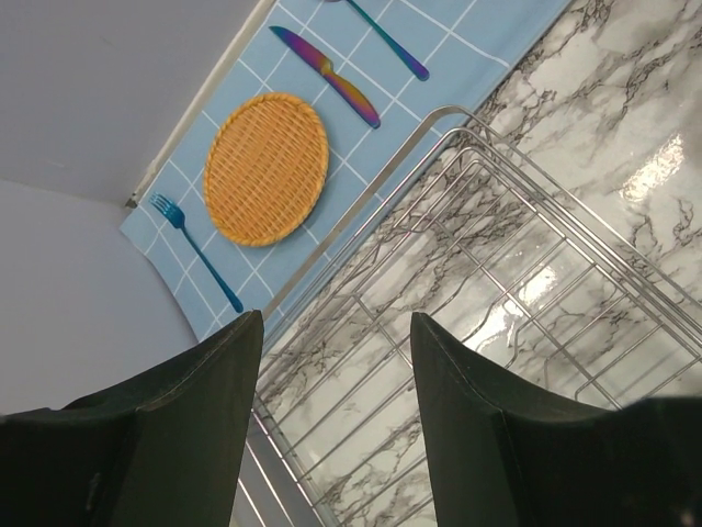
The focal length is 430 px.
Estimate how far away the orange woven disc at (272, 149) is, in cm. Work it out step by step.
Physical size ≈ 17.5 cm
Opposite edges: (241, 244), (290, 96)
Size in the image = √((290 - 241)² + (244 - 96)²) = 156 px
Depth = focal length × physical size / size in the image = 430 × 17.5 / 156 = 48.2 cm
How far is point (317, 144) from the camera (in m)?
0.46
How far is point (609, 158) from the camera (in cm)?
34.8
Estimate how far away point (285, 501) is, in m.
0.44
